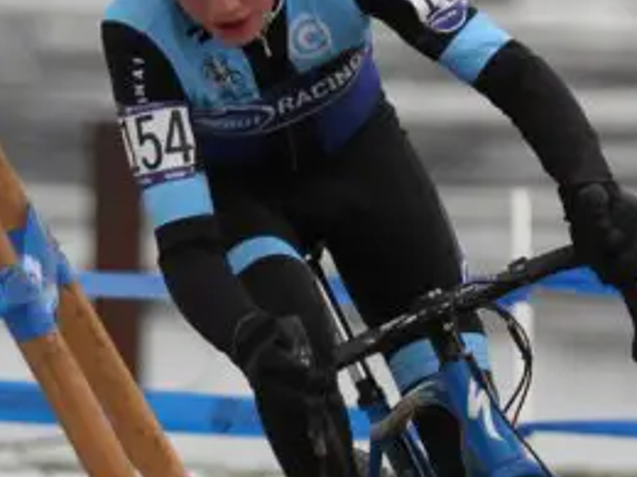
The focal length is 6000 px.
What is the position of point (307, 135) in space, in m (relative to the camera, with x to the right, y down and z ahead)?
(-0.02, -0.18, 10.44)

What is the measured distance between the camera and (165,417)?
13659mm

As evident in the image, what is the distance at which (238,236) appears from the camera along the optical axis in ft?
33.8

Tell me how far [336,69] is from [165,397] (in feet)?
11.3

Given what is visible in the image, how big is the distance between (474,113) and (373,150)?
190 ft

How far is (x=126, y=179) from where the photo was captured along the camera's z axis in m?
19.1

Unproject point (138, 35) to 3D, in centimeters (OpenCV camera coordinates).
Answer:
(-30, -34, 1002)

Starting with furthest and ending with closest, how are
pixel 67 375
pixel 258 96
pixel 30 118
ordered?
pixel 30 118
pixel 258 96
pixel 67 375

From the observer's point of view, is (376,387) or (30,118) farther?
(30,118)

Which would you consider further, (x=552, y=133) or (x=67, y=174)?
(x=67, y=174)

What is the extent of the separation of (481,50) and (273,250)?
22.8 inches

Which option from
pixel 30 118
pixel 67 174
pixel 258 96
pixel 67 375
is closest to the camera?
pixel 67 375

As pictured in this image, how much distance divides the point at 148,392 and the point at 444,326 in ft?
14.3

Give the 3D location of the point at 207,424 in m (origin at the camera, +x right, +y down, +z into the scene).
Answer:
(-0.25, 0.42, 13.54)

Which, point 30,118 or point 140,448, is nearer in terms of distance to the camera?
point 140,448

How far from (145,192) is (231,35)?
1.24 feet

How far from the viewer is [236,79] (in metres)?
10.2

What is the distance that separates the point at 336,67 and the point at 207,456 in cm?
1002

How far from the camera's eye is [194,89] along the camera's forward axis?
10.2 metres

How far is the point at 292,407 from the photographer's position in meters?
9.02

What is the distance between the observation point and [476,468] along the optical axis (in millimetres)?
9574

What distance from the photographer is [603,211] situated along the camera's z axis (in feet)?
29.6

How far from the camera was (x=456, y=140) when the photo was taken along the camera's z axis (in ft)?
194
